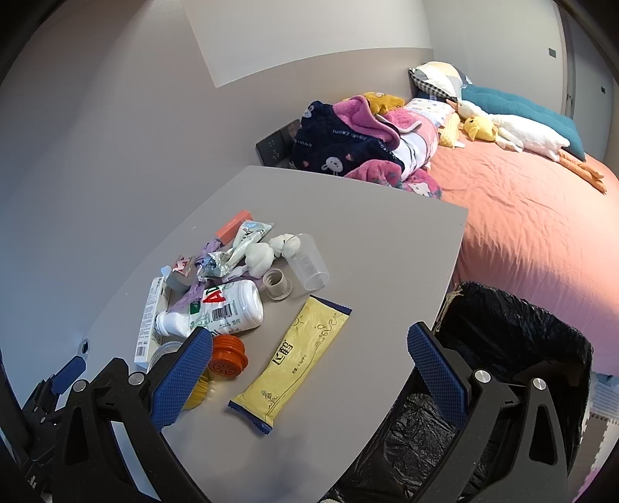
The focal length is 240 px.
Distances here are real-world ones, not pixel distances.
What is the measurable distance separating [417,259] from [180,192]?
457 mm

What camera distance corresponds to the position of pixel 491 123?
0.850 meters

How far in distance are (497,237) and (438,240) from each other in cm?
51.6

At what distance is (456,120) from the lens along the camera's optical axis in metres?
1.026

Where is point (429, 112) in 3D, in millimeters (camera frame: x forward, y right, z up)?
(1009, 660, 824)

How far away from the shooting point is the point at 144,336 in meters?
0.250

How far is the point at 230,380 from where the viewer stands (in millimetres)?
221

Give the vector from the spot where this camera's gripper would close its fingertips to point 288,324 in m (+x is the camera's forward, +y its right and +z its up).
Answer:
(0.122, -0.025, -0.033)

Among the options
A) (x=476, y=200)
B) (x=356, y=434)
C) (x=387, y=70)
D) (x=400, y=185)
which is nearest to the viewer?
(x=356, y=434)

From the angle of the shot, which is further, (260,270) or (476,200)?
(476,200)

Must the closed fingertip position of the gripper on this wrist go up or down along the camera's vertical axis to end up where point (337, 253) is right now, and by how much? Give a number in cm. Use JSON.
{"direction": "up", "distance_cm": 4.5}

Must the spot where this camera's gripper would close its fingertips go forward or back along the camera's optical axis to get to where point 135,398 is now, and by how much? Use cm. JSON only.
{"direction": "back", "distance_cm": 8.0}

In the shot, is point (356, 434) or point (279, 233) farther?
point (279, 233)

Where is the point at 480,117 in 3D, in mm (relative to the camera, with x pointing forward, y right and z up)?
(891, 954, 805)

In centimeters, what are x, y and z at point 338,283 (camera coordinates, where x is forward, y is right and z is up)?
(27.0, 3.2, -2.6)

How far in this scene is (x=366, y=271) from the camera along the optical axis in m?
0.271

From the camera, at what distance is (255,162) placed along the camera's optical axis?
562mm

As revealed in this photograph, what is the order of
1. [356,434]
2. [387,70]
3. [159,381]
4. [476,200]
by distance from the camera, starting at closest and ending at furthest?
[159,381], [356,434], [476,200], [387,70]

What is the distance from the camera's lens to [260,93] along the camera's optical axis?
0.478 metres

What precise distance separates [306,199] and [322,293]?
0.184 meters

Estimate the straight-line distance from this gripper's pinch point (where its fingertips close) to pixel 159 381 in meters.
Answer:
0.086

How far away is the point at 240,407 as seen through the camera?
180mm

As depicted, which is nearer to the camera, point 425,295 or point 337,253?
point 425,295

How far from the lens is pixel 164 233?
434 millimetres

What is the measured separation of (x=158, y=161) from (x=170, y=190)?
7.0cm

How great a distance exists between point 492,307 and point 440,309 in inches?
6.70

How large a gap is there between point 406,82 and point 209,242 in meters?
1.559
